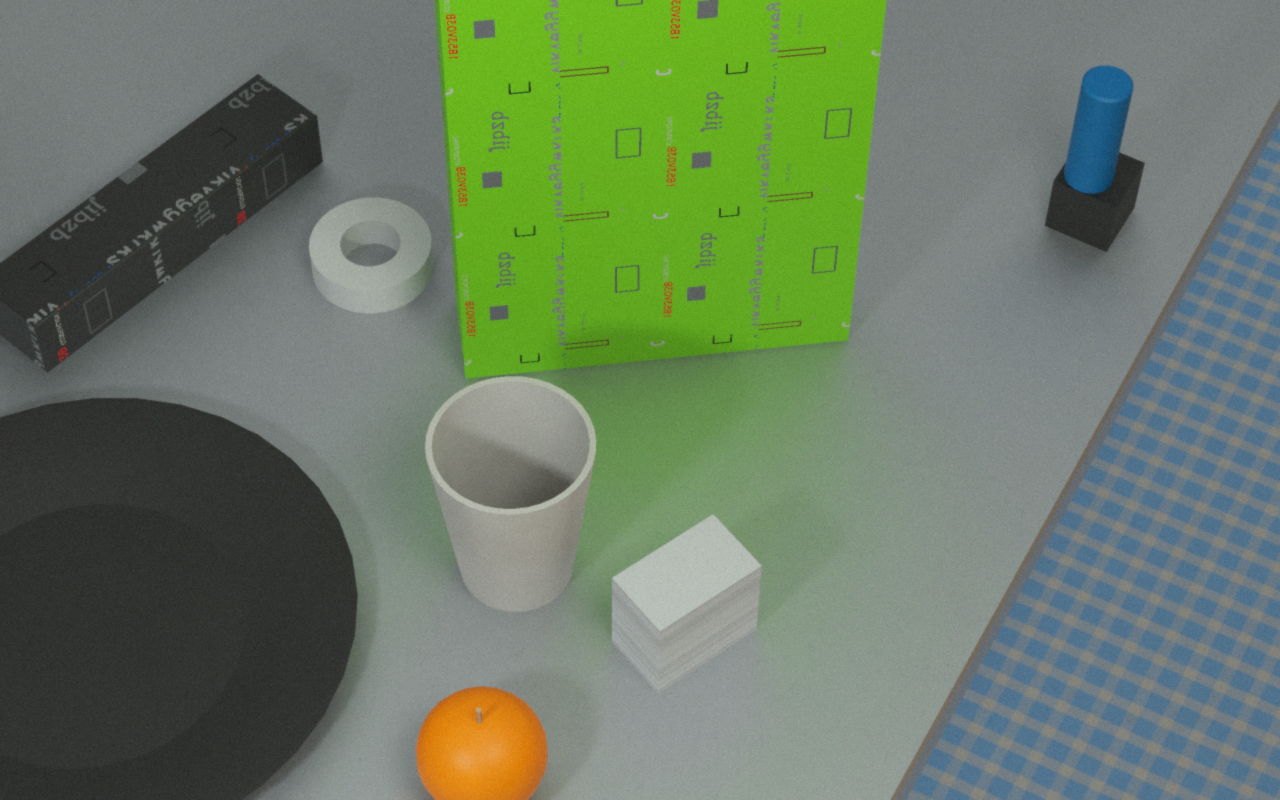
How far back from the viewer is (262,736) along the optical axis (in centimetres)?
126.5

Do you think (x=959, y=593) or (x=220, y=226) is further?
(x=220, y=226)

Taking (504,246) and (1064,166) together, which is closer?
(504,246)

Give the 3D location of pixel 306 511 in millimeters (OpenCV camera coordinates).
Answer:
(-164, 55, 1338)

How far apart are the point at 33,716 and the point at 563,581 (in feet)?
0.851

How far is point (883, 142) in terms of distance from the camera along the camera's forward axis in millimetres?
1512

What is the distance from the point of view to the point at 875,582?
52.62 inches

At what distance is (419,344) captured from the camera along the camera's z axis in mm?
1424

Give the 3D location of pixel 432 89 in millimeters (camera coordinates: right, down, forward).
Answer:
(-117, -175, 1534)

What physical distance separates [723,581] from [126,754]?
29.0 centimetres

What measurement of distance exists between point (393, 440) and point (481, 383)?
119mm

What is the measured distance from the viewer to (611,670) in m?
1.305

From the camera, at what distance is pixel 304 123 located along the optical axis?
1.465 meters

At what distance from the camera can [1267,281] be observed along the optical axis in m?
2.274

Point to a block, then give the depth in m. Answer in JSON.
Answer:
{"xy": [685, 603], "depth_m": 1.262}

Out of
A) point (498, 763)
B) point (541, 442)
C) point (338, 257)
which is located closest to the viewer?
point (498, 763)

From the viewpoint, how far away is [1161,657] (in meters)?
2.051

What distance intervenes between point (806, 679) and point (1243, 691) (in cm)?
82.5
